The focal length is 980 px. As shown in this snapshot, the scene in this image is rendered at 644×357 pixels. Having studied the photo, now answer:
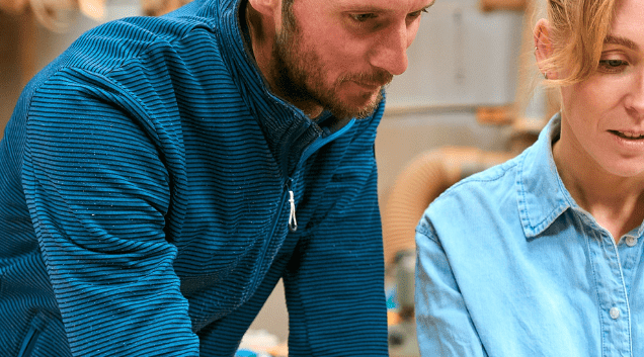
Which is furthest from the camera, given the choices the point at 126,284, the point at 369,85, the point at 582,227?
the point at 582,227

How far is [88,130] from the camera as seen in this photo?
994mm

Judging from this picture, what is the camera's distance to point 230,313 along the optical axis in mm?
1301

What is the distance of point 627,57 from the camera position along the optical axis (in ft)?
4.03

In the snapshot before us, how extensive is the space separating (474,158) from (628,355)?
4923 mm

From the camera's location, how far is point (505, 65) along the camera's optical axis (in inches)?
260

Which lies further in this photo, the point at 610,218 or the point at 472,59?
the point at 472,59

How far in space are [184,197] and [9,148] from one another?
0.22 meters

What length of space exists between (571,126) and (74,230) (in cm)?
69

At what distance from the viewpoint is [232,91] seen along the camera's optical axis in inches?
45.4

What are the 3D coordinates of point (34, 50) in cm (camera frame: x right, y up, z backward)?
(-168, 76, -564)

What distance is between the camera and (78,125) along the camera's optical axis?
39.3 inches

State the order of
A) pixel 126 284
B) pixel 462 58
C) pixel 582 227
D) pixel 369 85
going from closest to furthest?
pixel 126 284, pixel 369 85, pixel 582 227, pixel 462 58

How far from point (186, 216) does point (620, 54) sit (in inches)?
22.2

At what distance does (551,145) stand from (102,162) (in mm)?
684

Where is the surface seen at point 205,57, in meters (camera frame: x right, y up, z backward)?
(-0.14, 0.14, -1.14)

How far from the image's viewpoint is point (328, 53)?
109 centimetres

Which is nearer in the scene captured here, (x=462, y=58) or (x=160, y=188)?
(x=160, y=188)

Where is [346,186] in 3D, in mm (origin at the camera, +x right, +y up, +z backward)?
(35, -12, -1413)

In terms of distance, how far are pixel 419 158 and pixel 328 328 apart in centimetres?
480

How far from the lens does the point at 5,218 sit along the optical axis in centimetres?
111

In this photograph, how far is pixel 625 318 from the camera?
4.17ft

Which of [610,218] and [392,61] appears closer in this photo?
[392,61]
